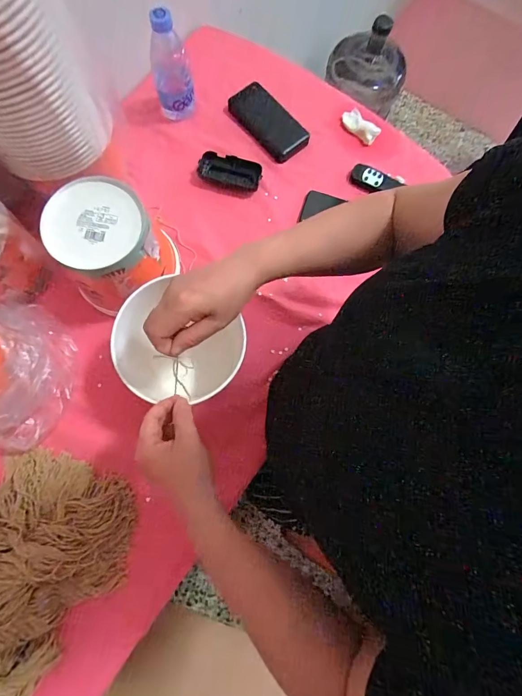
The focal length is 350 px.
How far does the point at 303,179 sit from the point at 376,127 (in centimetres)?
16.6

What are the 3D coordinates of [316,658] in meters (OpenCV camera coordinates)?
(0.044, 0.250, 0.300)

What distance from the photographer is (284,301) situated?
0.58 metres

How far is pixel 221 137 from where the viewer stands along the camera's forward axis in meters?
0.63

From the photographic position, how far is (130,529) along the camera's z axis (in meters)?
0.49

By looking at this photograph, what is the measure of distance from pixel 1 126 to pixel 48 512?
1.533 ft

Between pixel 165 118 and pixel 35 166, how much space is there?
1.015 feet

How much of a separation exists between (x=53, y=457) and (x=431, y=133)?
1806 mm

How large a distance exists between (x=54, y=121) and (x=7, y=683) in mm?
655

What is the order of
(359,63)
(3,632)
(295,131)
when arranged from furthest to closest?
(359,63) → (295,131) → (3,632)

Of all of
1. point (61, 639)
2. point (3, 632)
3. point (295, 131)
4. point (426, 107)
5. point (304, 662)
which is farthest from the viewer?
point (426, 107)

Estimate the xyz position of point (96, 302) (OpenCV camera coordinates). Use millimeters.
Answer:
(-260, -74, 545)

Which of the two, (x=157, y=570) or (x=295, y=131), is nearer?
(x=157, y=570)

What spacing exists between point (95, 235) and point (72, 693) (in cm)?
58.5

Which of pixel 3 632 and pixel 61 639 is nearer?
pixel 3 632

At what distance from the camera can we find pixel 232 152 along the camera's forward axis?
2.002 ft

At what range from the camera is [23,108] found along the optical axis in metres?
0.36

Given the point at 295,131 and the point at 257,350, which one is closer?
the point at 257,350

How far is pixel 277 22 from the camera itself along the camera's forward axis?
38.52 inches

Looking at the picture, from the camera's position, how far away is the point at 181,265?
1.924 feet

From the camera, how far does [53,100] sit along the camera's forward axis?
0.37 metres

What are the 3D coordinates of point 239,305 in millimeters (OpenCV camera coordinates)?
(-23, -44, 351)

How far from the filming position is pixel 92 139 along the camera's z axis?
42.3 cm
